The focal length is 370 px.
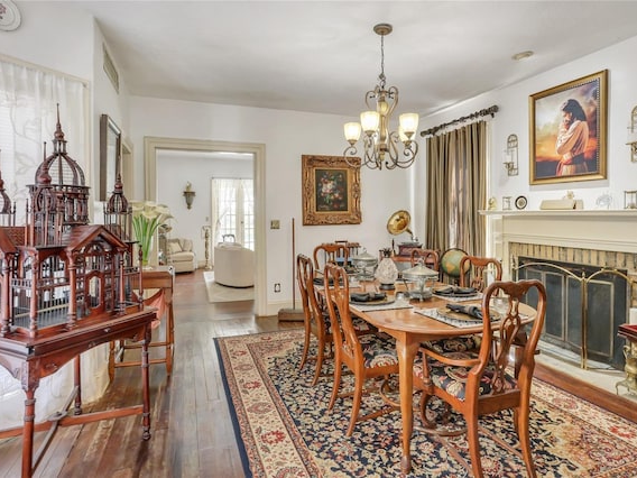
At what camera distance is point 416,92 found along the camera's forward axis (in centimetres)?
431

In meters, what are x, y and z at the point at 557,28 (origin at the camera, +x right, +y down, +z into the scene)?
(1.81, -1.58, 2.79)

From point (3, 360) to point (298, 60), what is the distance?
118 inches

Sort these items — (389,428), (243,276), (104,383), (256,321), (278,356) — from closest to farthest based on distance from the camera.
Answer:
1. (389,428)
2. (104,383)
3. (278,356)
4. (256,321)
5. (243,276)

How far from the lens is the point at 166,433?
217 centimetres

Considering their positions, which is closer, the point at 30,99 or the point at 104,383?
the point at 30,99

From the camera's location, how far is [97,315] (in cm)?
182

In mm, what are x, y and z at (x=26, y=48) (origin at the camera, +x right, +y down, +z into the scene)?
(-1774, -1155, 2277)

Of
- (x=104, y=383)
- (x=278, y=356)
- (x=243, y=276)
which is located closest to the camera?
(x=104, y=383)

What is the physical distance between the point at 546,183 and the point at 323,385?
286 cm

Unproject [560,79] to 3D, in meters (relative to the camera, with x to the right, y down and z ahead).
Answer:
(2.27, -1.50, 3.47)

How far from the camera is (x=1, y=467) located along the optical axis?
187 cm

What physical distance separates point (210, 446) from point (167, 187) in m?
8.02

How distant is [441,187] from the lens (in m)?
4.95

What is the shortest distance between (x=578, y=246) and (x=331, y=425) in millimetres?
2685

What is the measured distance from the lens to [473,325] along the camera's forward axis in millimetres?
1804

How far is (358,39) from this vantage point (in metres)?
2.97

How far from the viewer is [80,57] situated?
2549mm

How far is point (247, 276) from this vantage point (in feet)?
22.0

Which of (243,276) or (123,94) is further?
(243,276)

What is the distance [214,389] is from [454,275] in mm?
3060

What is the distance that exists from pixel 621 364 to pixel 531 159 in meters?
1.99

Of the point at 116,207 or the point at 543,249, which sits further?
the point at 543,249
